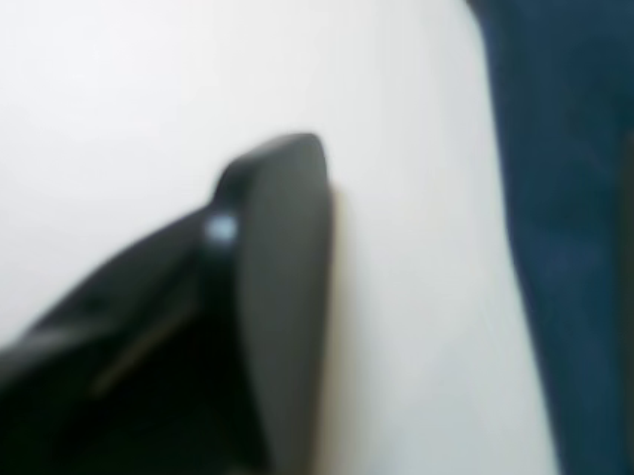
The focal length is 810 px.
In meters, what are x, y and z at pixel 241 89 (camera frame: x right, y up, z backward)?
(-0.010, 0.021, -0.117)

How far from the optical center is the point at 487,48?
0.116 metres

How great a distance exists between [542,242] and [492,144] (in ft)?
0.056

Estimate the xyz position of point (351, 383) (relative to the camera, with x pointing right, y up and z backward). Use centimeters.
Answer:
(0.5, -2.0, -11.0)

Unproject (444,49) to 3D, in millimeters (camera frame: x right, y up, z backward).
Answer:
(19, 28, -119)

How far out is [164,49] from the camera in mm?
118

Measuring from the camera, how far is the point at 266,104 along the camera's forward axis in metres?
0.117

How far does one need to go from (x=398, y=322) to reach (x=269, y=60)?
0.136ft

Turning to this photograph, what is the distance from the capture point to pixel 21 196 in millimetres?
115

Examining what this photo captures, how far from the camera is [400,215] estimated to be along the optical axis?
11.4 centimetres

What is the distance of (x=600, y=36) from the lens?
0.109m

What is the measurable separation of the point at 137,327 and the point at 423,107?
0.188 feet

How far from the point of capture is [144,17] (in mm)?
119

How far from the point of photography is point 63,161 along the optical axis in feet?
0.379

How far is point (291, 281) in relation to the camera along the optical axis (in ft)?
0.310
